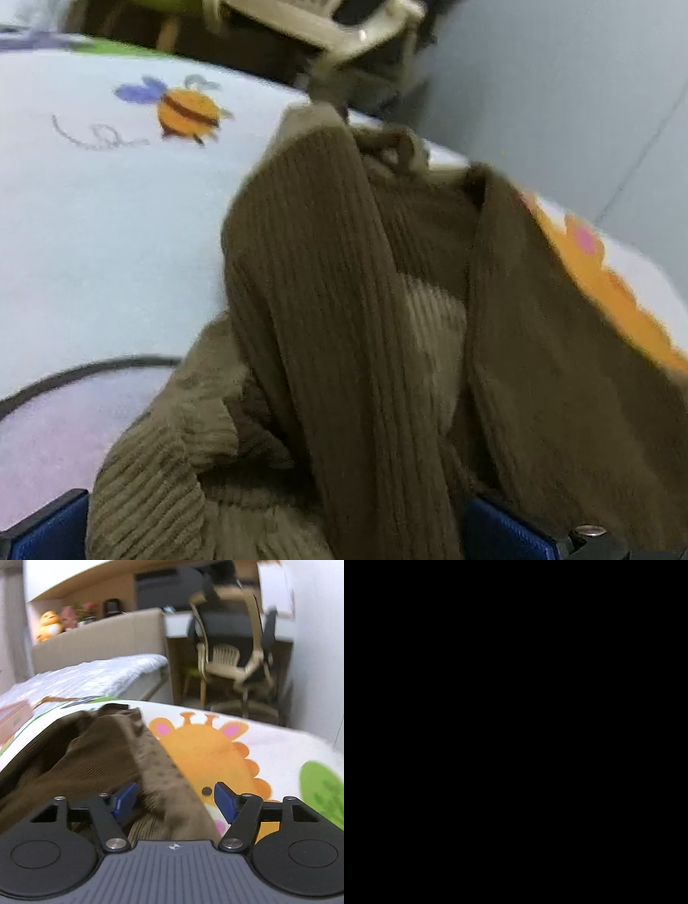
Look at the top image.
In camera coordinates, pixel [152, 446] has a depth of 13.8 centimetres.
Between pixel [676, 189] and pixel [152, 446], the distance is 97.7 centimetres.
Pixel [405, 312] appears at a camera distance of 15.6 centimetres.
